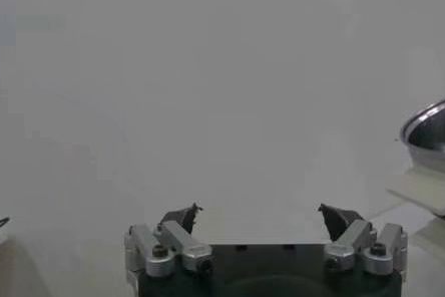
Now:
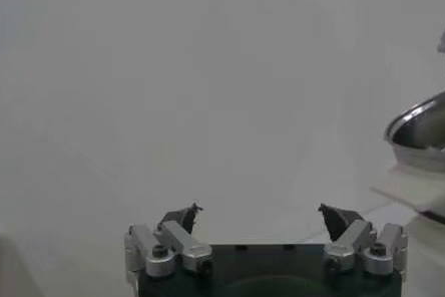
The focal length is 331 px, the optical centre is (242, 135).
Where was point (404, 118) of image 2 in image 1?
[419, 119]
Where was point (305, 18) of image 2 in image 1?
[314, 18]
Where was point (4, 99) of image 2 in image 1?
[14, 100]
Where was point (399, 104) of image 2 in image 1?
[410, 105]
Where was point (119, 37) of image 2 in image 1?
[128, 38]
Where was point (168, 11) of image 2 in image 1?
[177, 11]
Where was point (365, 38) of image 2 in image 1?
[375, 38]
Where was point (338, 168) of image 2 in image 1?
[348, 169]
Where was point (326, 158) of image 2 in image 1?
[336, 158]
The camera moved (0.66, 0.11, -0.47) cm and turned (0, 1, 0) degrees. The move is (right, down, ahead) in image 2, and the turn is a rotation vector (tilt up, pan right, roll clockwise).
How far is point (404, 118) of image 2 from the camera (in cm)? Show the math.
Match in image 1: (419, 119)
Lens distortion: small
Without the rotation = (419, 119) rotated by (0, -1, 0) degrees = (412, 119)
Parallax in x = 412 − 404 = 8 px, too small to triangulate
Depth ≈ 41.4 cm
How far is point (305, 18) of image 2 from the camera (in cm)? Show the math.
Match in image 1: (314, 18)
Lens distortion: small
Without the rotation = (314, 18) rotated by (0, -1, 0) degrees = (308, 18)
Parallax in x = 308 − 305 = 3 px, too small to triangulate
Depth ≈ 60.9 cm
